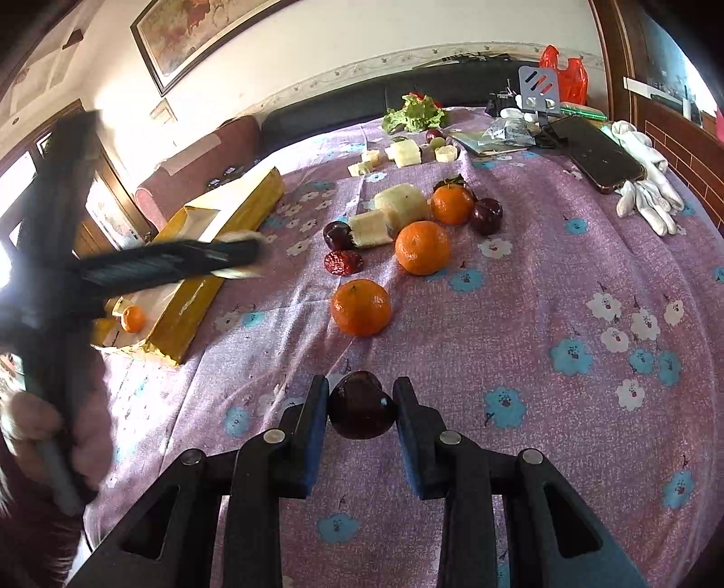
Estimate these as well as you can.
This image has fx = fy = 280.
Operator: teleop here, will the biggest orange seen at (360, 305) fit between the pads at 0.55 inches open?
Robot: No
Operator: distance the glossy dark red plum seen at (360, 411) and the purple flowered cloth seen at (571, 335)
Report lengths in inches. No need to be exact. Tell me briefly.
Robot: My estimate is 5 inches.
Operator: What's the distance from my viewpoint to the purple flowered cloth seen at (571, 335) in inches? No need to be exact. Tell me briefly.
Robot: The depth is 5 inches.
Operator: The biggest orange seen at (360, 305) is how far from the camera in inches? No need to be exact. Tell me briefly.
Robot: That's 6 inches.
